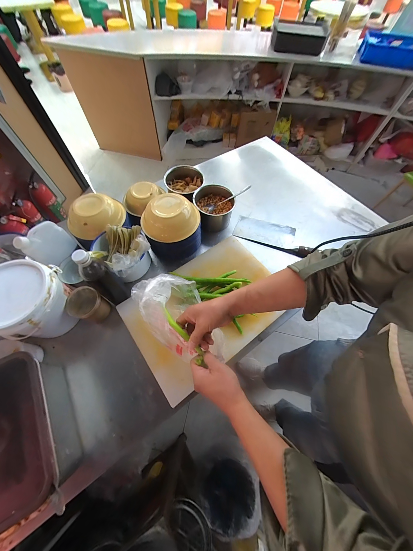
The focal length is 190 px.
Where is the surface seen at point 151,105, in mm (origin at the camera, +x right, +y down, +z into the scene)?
(-476, -1467, 1641)

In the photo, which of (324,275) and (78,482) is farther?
(78,482)

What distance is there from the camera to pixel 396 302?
232 mm

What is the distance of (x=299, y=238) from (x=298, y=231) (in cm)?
3.7

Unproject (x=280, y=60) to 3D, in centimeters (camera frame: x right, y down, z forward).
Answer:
(51.1, -147.4, 130.4)

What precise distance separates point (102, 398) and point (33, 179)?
1586 millimetres

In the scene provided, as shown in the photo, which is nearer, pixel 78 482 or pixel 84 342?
pixel 78 482

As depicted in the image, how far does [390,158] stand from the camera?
5.575 ft

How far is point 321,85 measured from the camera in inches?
56.04

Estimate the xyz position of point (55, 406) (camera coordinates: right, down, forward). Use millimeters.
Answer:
(-341, 295, 428)

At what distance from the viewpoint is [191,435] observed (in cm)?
106.3

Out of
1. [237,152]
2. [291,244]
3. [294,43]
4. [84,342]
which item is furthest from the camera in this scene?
[294,43]

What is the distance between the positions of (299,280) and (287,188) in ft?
2.291

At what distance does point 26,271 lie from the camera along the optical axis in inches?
18.05

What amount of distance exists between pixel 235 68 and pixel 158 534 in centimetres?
240.8

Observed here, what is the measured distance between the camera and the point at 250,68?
1.442 metres

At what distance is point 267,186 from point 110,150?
2.036 metres

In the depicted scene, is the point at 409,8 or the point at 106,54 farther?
the point at 106,54

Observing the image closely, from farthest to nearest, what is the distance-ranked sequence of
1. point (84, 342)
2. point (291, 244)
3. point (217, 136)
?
point (217, 136) > point (291, 244) > point (84, 342)

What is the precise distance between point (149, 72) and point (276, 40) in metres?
0.964

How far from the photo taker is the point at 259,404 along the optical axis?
1102 millimetres

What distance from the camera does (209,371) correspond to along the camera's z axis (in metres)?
0.362

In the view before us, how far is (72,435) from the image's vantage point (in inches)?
16.75
